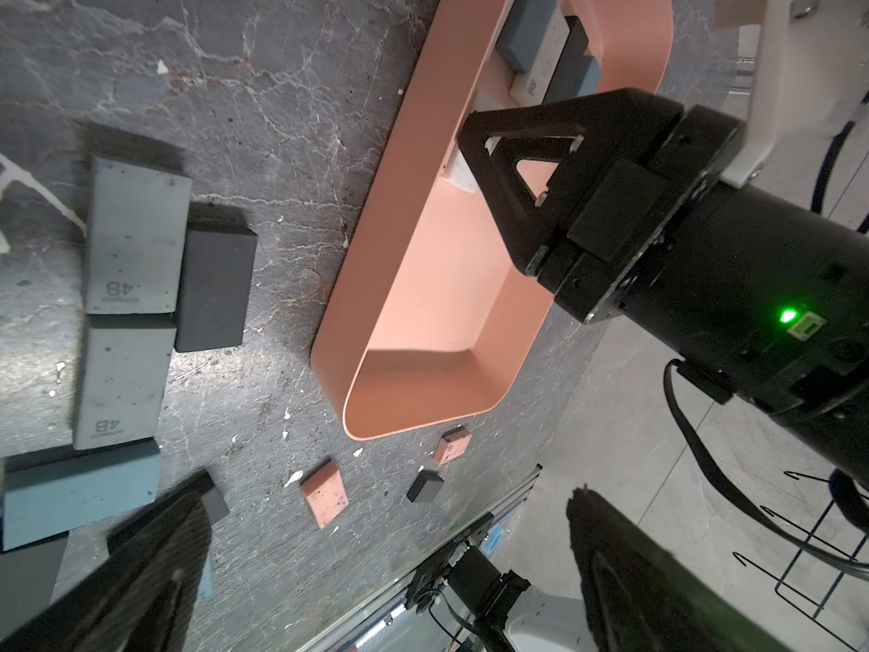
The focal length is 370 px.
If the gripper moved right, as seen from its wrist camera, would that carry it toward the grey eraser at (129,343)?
no

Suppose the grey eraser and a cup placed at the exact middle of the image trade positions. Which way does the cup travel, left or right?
left

